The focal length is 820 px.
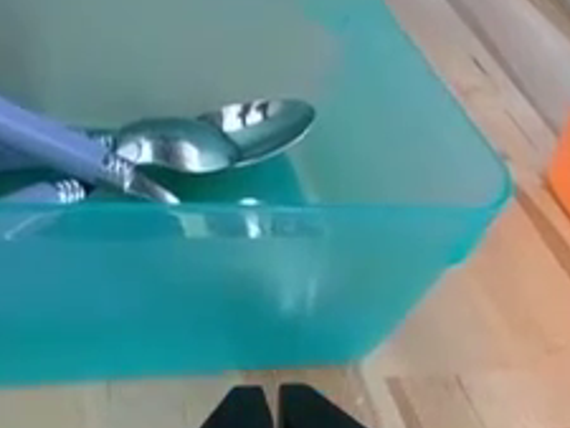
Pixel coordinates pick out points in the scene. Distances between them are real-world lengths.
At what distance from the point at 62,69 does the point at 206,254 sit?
0.392 ft

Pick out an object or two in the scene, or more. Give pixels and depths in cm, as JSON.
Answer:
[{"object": "green tray", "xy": [84, 279], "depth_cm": 18.0}]

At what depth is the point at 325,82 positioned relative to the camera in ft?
0.959

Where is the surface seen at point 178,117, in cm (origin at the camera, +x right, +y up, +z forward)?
(-3.7, 3.3, 28.4)

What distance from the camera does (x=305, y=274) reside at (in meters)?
0.202

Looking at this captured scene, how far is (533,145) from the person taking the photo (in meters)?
0.367

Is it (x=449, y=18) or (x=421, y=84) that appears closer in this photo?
(x=421, y=84)

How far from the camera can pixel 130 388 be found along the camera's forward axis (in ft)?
0.691

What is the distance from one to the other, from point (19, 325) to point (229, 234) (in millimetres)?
53

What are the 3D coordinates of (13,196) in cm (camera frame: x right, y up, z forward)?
(-8.0, 0.5, 23.8)

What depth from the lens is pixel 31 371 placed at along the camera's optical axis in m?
0.198

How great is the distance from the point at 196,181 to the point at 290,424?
197 millimetres

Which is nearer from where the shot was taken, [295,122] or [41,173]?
[41,173]

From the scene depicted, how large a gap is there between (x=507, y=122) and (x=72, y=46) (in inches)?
7.83

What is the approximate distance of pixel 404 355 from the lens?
251 mm

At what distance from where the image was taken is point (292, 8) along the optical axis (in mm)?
287

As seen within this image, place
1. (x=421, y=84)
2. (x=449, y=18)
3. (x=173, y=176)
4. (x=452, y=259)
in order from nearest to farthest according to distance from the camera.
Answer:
(x=452, y=259) < (x=421, y=84) < (x=173, y=176) < (x=449, y=18)

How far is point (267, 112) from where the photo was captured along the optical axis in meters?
0.288
